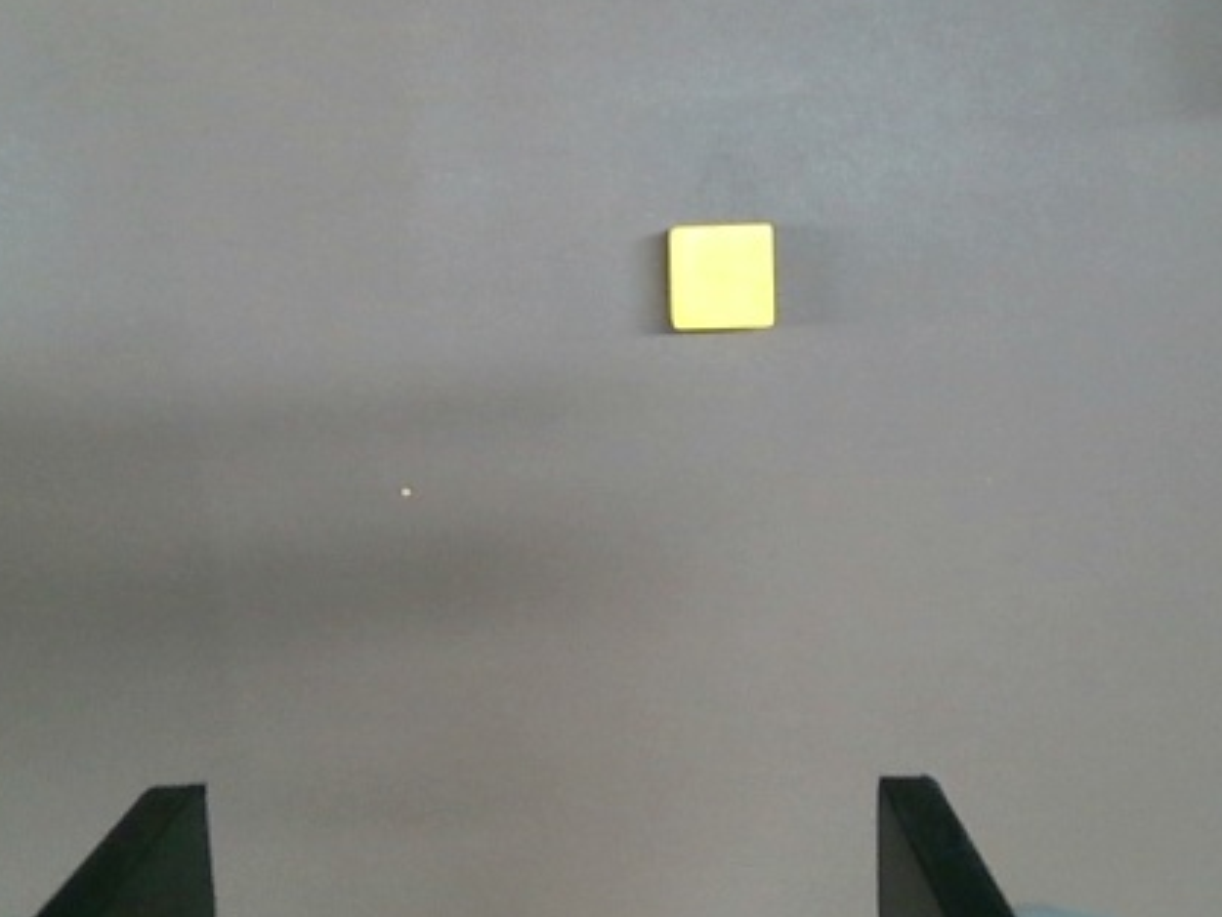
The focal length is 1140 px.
Operator: How broad is the yellow block at pixel column 719, row 259 (centimetres)? Number only.
Robot: 5.0
Operator: What's the depth of the yellow block at pixel column 719, row 259 in this frame (centimetres)? Number only.
Robot: 55.5
